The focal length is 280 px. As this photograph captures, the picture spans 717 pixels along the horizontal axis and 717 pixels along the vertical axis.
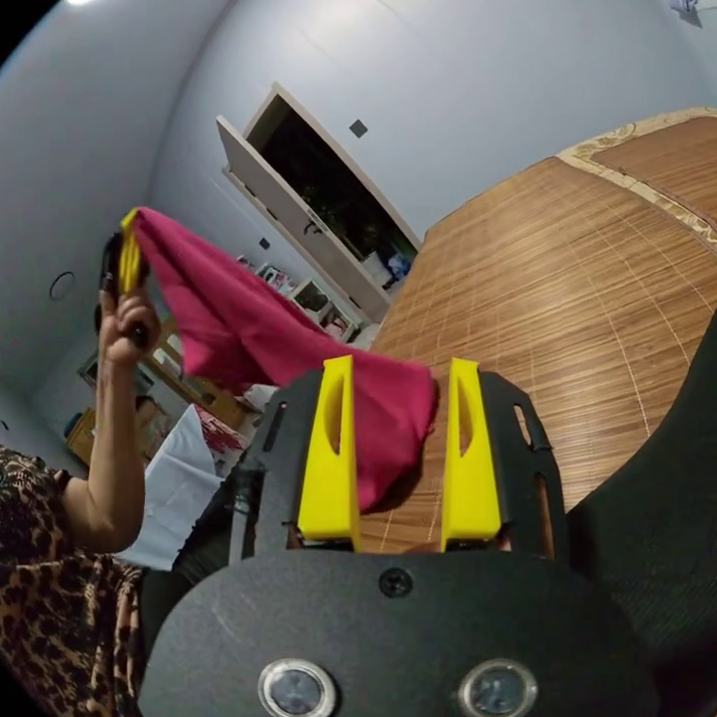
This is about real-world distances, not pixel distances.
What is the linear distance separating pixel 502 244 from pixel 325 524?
861 millimetres

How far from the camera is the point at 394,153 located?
1967 millimetres

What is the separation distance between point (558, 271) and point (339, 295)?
9.845 ft

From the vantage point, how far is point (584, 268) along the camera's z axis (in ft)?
1.277

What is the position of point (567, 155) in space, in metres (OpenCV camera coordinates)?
(0.913, -0.967, 0.846)

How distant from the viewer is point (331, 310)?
131.47 inches

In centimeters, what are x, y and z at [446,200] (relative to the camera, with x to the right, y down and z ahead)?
(70.5, -135.3, 207.5)

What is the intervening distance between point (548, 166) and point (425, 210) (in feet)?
4.575

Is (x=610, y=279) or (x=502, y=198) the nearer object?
(x=610, y=279)

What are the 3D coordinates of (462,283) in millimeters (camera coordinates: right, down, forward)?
(284, -213, 721)

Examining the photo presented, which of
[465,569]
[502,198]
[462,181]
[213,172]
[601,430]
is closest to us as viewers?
[465,569]

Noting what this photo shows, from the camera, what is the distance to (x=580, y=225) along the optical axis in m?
0.475

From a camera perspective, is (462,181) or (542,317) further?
(462,181)

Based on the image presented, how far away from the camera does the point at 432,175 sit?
1.976 metres

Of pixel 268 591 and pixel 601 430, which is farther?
pixel 601 430

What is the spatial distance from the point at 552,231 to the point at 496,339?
378 millimetres

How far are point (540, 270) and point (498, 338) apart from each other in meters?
0.202

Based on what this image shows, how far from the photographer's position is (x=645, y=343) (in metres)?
0.224

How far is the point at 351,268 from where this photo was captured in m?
2.447

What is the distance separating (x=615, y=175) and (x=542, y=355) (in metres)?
0.717

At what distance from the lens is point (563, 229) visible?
0.518 metres

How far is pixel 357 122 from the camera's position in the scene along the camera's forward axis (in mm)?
1876

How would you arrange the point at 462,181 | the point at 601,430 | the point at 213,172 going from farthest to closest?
the point at 213,172 > the point at 462,181 > the point at 601,430
